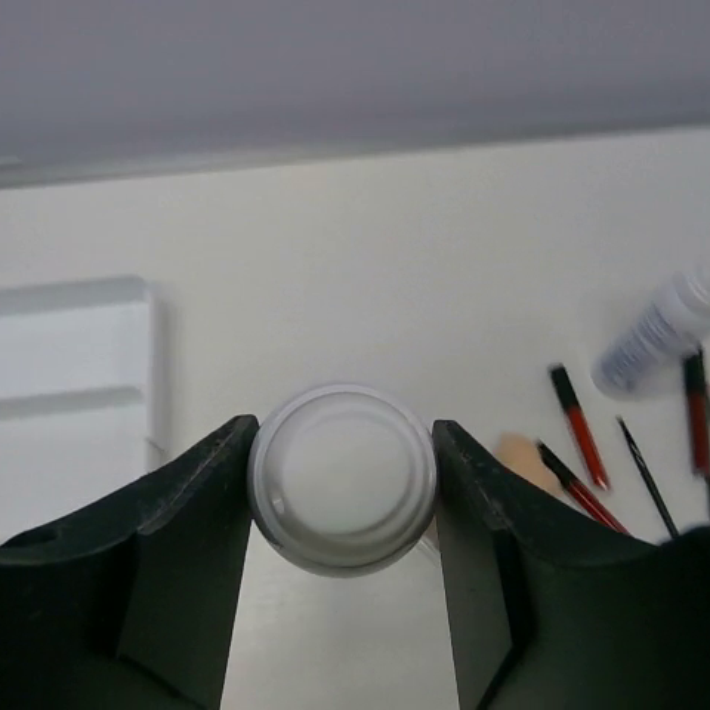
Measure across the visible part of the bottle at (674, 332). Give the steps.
Actual size ≈ 4.2 cm
Opposite edges: (649, 303), (691, 351)
Size in the image = √((691 − 649)² + (351 − 303)²) = 64 px
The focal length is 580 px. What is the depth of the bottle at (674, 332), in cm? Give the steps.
Distance = focal length × actual size / size in the image = 580 × 4.2 / 64 = 38.1 cm
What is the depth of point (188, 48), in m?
0.46
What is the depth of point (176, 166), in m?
0.57
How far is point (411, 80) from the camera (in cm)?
51.4
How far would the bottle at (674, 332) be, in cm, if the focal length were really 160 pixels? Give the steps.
Distance = focal length × actual size / size in the image = 160 × 4.2 / 64 = 10.5 cm
